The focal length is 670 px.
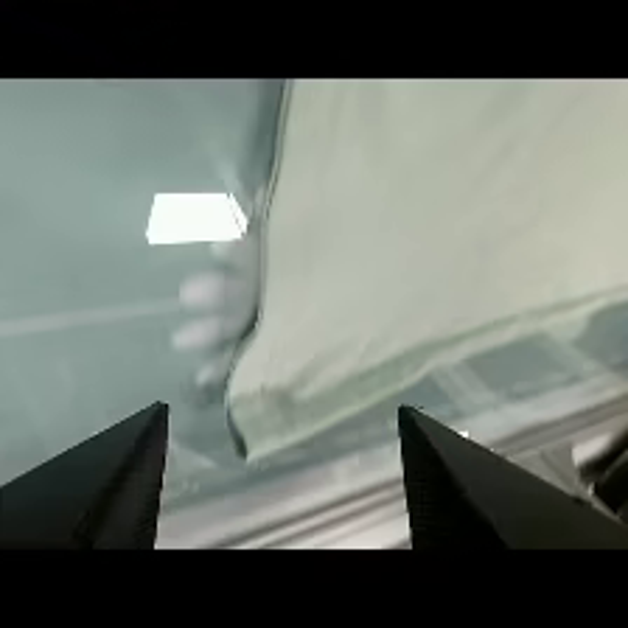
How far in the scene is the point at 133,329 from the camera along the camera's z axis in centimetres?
22.1

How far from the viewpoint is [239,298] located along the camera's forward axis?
0.781ft

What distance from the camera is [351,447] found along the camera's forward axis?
1.189ft

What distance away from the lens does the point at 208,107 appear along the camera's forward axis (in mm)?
183

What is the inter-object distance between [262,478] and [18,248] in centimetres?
19.2

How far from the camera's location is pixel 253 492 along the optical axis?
1.116ft

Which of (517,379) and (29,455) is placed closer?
(29,455)

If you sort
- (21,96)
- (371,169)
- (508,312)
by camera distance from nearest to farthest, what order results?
(21,96) → (371,169) → (508,312)

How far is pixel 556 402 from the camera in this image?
1.603 ft

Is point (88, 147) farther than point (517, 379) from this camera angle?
No

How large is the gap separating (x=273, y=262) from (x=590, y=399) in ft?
1.248

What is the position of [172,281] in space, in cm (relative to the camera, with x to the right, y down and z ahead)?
(-3.8, -1.4, 21.6)

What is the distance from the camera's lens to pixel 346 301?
0.273 meters

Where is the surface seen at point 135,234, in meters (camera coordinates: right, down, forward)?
(-0.046, -0.027, 0.196)

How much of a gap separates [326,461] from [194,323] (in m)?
0.153

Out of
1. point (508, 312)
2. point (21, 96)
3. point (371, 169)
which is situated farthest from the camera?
point (508, 312)

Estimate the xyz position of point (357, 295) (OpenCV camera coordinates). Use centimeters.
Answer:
(2.6, -1.2, 27.4)

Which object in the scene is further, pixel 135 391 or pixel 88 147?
pixel 135 391

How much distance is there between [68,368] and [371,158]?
0.399ft

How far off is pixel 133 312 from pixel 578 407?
1.366ft

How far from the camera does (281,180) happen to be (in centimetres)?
21.2

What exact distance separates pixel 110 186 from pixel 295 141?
0.058 metres

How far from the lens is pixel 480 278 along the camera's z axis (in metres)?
0.315
